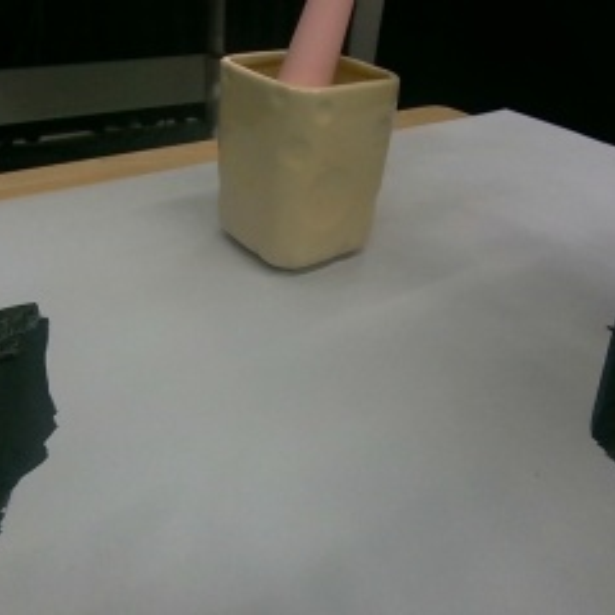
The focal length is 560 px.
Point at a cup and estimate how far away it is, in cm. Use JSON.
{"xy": [306, 155], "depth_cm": 29.5}
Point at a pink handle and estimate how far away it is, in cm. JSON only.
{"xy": [321, 37], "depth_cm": 30.2}
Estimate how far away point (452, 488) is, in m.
0.222
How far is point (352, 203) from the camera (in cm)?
33.2
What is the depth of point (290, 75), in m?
0.312
